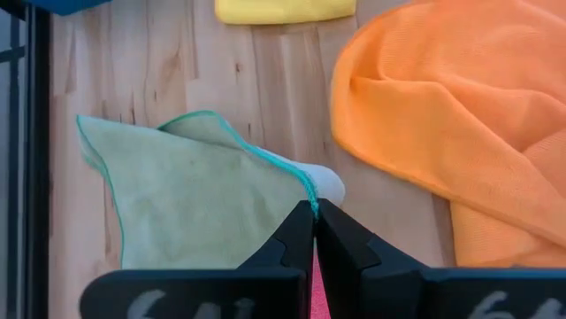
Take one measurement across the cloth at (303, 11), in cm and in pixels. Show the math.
Physical size ≈ 16.2 cm
Edges: (216, 11), (354, 11)
Size in pixels = 354 - 216 = 138 px
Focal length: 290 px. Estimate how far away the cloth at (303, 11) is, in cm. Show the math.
Depth = focal length · physical size / size in pixels = 290 · 16.2 / 138 = 34.0 cm
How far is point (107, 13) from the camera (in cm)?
41.0
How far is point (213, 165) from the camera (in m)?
0.341
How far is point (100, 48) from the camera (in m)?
0.406
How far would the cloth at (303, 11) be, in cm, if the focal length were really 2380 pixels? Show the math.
Depth = focal length · physical size / size in pixels = 2380 · 16.2 / 138 = 279.4 cm
